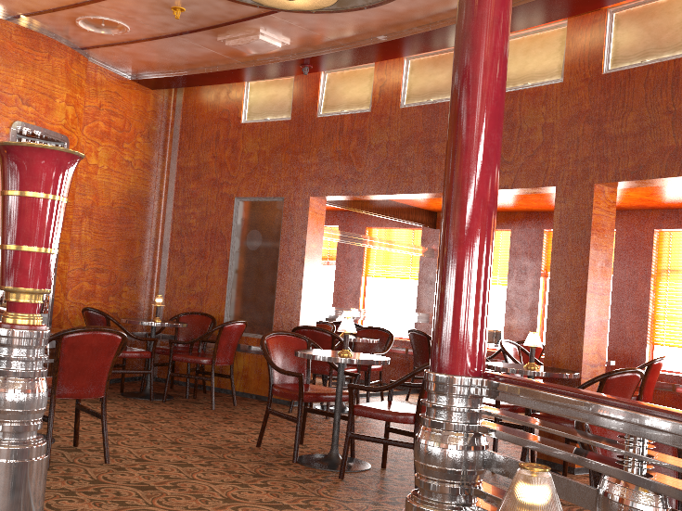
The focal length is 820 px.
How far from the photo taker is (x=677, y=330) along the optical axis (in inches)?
329

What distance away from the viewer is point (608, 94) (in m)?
5.95

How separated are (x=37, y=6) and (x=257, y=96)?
8.83 feet

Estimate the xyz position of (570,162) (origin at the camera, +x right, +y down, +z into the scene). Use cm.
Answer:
(167, -68, 615)

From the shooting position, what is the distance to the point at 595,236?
19.6ft

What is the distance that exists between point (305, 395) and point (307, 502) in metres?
1.12

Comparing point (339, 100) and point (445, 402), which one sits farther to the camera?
point (339, 100)

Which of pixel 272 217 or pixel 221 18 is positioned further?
pixel 272 217

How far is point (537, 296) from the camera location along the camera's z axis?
9422 mm

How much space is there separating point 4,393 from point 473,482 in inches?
75.2

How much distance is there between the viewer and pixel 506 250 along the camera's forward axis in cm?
978

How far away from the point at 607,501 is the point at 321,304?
244 inches

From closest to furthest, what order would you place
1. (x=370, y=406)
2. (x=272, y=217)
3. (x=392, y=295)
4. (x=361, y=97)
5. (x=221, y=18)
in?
(x=370, y=406) → (x=221, y=18) → (x=361, y=97) → (x=272, y=217) → (x=392, y=295)

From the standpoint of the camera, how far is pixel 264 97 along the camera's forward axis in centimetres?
856

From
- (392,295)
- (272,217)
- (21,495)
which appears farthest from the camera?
(392,295)

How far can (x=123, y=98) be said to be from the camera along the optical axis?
832cm

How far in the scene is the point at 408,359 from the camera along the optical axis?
9960mm

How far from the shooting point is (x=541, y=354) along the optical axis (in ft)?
29.1

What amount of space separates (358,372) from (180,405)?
1683mm

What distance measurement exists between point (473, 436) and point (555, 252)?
341cm

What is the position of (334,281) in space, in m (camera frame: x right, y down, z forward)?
(-0.07, 0.27, 8.68)

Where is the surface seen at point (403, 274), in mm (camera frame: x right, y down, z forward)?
(729, 219, 9782)

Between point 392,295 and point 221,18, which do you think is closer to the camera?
point 221,18
